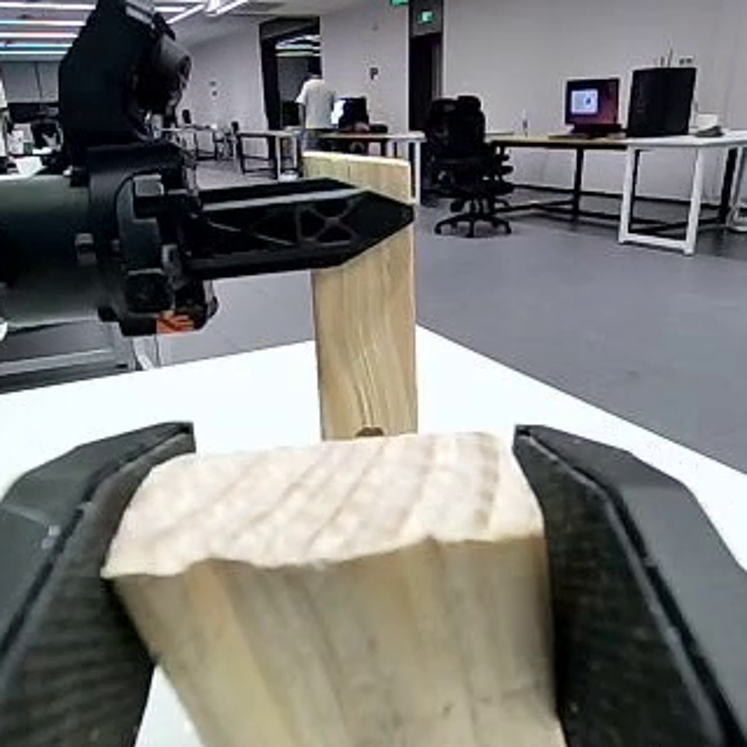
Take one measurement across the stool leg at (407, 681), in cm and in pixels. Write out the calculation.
Physical span ≈ 4.2 cm
Opposite edges: (182, 707), (548, 665)
Span in the image = √((548 − 182)² + (707 − 665)²) = 368 px
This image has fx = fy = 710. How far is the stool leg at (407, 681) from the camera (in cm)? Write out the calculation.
Depth = focal length × physical span / span in the image = 710 × 4.2 / 368 = 8.1 cm
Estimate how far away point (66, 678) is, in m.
0.063
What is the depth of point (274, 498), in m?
0.080
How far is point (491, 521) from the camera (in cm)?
7.4
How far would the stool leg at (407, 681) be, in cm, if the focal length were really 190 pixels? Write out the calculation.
Depth = focal length × physical span / span in the image = 190 × 4.2 / 368 = 2.2 cm
